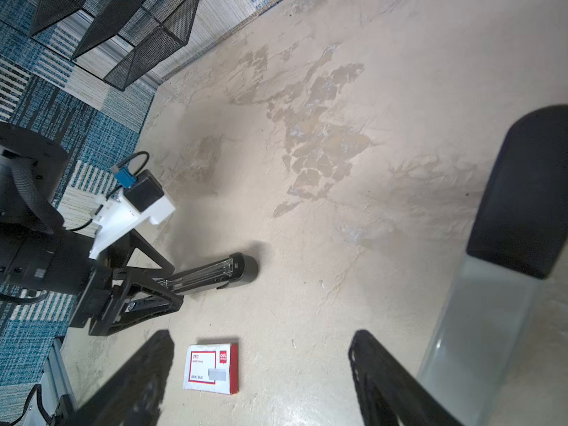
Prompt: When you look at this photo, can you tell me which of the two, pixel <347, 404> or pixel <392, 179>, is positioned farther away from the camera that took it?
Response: pixel <392, 179>

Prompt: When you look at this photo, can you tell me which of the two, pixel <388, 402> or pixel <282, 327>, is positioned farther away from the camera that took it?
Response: pixel <282, 327>

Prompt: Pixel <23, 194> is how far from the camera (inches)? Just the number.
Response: 6.5

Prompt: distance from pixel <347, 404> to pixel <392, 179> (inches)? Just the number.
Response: 6.3

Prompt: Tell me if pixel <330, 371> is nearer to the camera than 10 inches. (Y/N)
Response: Y.

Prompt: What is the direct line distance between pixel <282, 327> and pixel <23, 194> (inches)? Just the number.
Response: 9.2

